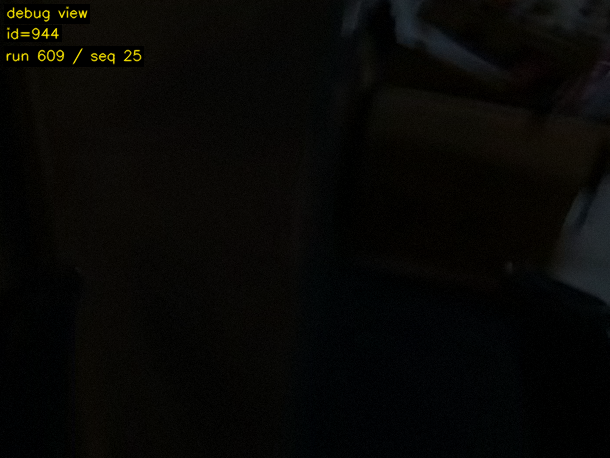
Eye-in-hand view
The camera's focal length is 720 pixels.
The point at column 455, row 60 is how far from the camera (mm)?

994 millimeters

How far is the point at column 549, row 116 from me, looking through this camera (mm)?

989 millimeters

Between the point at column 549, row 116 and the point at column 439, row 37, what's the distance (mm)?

184 millimeters

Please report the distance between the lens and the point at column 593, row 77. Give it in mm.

1019 millimeters

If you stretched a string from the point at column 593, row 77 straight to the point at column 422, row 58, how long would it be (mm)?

242 millimeters

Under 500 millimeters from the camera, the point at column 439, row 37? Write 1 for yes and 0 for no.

0

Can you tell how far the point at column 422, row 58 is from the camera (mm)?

994 millimeters

